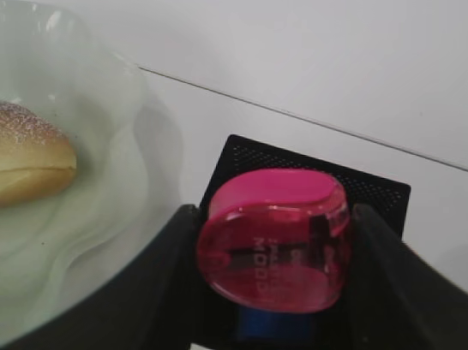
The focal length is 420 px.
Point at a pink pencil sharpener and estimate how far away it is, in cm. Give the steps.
Location: (275, 247)
Endpoints: (200, 236), (349, 243)
Span in the image = √((349 - 200)² + (243 - 236)²) = 149 px
Actual span ≈ 3.7 cm
Distance from the camera = focal length × actual span / span in the image = 420 × 3.7 / 149 = 10.4 cm
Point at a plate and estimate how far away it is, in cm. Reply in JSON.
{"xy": [60, 72], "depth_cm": 27.4}
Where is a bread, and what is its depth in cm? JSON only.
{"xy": [37, 153], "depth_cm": 22.1}
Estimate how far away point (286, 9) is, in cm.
34.3
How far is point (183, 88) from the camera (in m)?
0.306
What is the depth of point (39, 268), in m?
0.239
